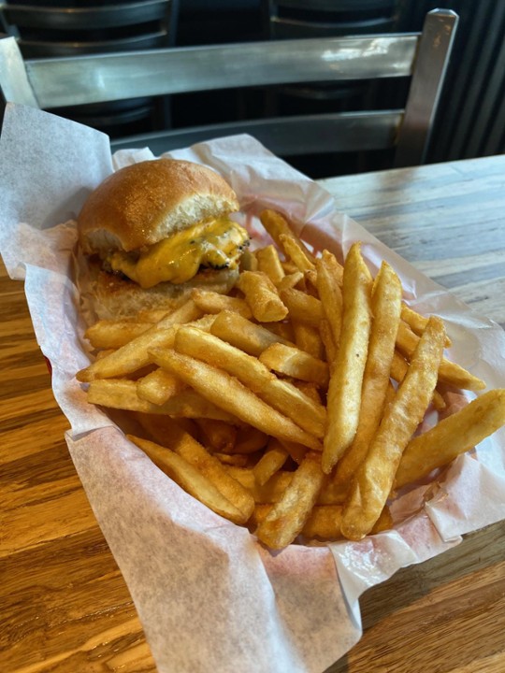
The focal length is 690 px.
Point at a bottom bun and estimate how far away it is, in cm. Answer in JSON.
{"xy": [138, 299], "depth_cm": 33.0}
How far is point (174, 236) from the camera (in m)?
0.329
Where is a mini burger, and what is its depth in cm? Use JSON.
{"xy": [158, 237], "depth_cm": 32.2}
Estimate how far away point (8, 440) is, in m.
0.291
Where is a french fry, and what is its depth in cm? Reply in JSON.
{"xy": [349, 360], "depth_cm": 25.0}
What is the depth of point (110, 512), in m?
0.236
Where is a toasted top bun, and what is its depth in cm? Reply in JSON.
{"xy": [151, 204], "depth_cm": 32.4}
